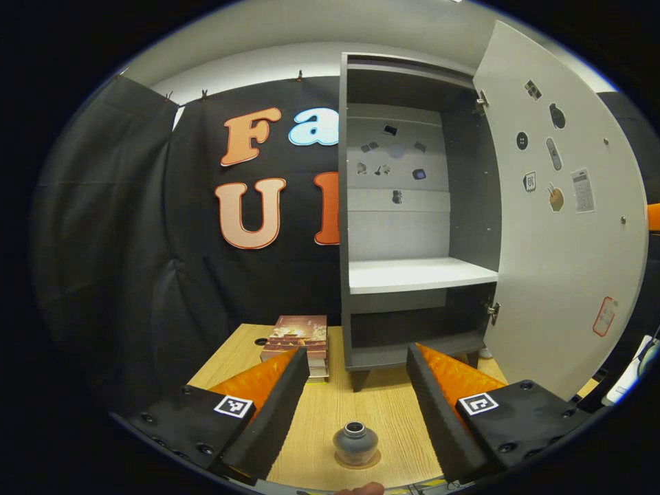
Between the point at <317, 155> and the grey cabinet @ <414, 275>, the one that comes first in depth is the grey cabinet @ <414, 275>.
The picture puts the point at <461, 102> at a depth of 449mm.
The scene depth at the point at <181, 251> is 840mm.
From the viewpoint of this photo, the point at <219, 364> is 568mm away.
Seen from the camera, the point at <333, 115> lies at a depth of 833mm.
